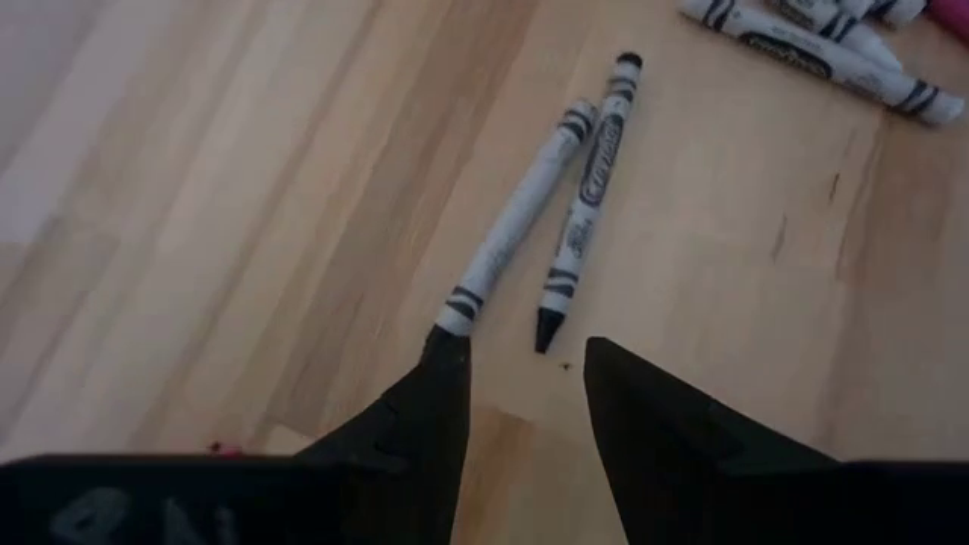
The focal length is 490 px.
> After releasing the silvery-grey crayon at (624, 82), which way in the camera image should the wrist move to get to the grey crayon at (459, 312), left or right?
left
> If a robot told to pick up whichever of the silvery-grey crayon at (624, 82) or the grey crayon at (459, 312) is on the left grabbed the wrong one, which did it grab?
the silvery-grey crayon
